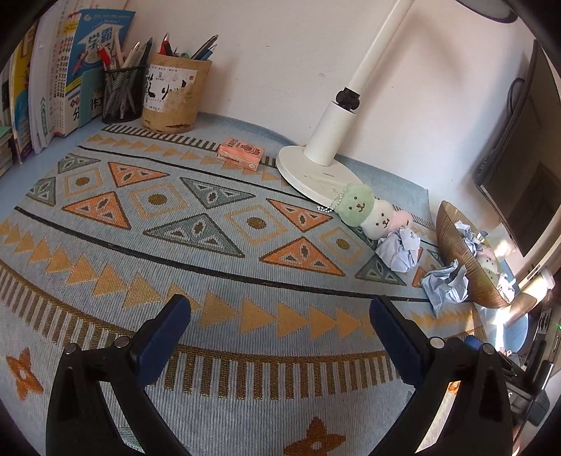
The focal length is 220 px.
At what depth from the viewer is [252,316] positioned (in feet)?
0.467

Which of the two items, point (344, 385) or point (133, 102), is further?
point (133, 102)

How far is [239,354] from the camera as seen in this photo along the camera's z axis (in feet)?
0.393

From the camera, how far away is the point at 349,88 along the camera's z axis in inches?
9.80

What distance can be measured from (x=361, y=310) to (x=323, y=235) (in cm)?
9.2

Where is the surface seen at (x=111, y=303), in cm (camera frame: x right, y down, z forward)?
(-10.9, 4.6, 10.5)

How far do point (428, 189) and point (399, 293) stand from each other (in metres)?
0.392

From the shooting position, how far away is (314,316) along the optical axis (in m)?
0.160

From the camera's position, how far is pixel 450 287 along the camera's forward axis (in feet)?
0.649

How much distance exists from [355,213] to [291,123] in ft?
0.724

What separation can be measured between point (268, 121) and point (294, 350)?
360mm

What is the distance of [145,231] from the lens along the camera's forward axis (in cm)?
15.3

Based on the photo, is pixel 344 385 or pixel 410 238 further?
pixel 410 238

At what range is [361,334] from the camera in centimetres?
16.1

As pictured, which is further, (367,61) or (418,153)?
(418,153)

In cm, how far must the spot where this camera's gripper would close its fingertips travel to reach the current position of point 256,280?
3.8

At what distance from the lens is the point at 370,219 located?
0.243m

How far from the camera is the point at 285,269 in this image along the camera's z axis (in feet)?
0.599

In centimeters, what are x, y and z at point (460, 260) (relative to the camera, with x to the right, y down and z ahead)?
(29.2, 4.2, 25.2)

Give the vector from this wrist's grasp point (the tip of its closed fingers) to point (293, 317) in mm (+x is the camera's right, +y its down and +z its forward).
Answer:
(12, 28, 22)

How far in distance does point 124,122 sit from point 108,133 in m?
0.047

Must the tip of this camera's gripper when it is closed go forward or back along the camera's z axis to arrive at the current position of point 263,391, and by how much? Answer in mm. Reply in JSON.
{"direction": "back", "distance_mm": 24}

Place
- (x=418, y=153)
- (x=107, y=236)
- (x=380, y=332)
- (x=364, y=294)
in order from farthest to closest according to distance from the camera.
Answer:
(x=418, y=153)
(x=364, y=294)
(x=107, y=236)
(x=380, y=332)

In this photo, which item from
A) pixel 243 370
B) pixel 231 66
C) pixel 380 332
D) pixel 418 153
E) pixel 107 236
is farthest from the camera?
pixel 418 153

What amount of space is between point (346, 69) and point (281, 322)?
38.8 cm

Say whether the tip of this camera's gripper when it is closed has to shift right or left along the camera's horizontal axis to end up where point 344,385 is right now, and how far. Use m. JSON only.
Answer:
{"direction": "right", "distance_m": 0.049}

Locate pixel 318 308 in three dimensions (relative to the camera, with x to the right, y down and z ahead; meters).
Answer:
(0.033, 0.060, 0.167)
